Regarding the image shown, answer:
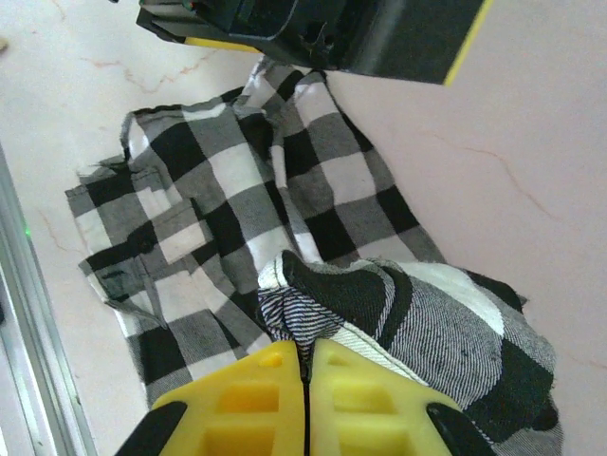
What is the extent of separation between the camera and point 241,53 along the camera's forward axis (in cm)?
35.6

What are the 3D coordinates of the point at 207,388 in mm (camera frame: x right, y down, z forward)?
(-17, 29, 67)

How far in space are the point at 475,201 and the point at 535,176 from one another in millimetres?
56

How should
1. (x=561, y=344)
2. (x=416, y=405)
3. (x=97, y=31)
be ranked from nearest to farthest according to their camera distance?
1. (x=416, y=405)
2. (x=561, y=344)
3. (x=97, y=31)

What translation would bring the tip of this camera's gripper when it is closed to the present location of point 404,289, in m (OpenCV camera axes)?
(0.030, -0.015, 0.020)

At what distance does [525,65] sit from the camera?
332 mm

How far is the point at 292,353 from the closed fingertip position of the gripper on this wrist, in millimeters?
14

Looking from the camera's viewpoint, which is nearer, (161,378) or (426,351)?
(426,351)

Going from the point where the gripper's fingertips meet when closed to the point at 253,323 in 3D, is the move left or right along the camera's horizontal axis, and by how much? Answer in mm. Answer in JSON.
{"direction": "left", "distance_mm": 40}

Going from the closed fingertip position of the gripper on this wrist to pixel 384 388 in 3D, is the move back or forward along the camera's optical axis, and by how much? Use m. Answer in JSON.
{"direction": "back", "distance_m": 0.024}

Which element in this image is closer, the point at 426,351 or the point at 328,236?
the point at 426,351

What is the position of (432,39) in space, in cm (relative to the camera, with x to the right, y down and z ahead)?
(3.4, -4.9, 9.7)

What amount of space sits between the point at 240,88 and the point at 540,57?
27.3cm

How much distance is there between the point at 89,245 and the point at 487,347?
1.023ft

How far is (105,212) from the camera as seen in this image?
319mm

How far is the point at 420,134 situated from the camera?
1.076 feet

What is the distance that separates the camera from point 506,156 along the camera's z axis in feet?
1.046

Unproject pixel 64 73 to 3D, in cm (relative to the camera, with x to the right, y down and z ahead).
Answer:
(-23.5, -15.3, 36.7)

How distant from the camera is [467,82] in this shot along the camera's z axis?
33.3 cm

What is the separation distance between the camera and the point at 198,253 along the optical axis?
313 millimetres

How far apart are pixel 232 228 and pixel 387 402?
25.5cm

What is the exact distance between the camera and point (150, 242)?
0.318 m

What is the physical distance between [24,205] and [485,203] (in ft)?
1.368

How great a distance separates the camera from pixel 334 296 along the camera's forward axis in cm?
9.9

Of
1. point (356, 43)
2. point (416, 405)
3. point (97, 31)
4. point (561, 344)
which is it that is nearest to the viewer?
point (416, 405)

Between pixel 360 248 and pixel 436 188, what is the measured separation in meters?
0.086

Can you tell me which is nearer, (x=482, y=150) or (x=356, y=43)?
(x=356, y=43)
